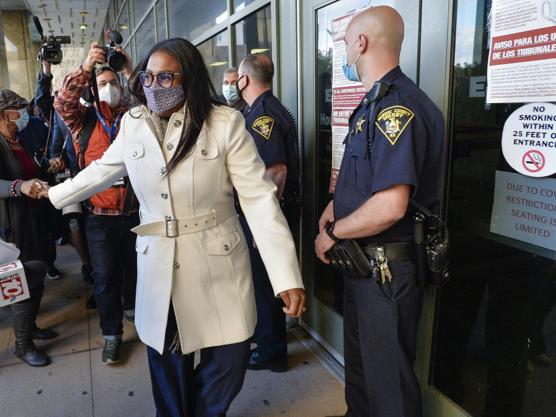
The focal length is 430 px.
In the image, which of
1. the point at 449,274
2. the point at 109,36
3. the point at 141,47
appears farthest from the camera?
the point at 141,47

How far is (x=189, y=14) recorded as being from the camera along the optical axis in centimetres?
514

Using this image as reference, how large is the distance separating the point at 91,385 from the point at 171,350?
1242 millimetres

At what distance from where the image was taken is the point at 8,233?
2.86 metres

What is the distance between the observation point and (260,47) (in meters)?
3.30

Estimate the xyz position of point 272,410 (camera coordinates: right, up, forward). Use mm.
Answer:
(-30, -1088, 2336)

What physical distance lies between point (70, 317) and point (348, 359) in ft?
8.41

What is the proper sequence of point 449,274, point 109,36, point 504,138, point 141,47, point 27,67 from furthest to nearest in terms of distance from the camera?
point 27,67, point 141,47, point 109,36, point 449,274, point 504,138

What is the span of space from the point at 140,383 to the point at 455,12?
2.54m

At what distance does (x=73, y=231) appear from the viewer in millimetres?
4162

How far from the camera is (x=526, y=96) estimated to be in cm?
147

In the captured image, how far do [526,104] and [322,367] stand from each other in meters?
1.92

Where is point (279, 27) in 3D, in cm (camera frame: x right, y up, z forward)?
(1, 122, 291)

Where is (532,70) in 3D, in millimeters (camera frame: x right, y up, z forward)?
(838, 455, 1443)

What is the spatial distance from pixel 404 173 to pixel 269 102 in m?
1.27

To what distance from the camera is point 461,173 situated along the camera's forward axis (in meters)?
1.78

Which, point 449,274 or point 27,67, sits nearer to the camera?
point 449,274

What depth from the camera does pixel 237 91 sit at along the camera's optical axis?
10.5 feet

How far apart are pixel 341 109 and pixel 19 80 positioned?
15869 millimetres

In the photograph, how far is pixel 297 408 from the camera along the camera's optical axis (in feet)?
7.68

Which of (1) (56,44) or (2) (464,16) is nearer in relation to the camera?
(2) (464,16)

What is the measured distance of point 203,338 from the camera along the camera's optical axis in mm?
1631

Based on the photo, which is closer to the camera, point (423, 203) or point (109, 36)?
point (423, 203)
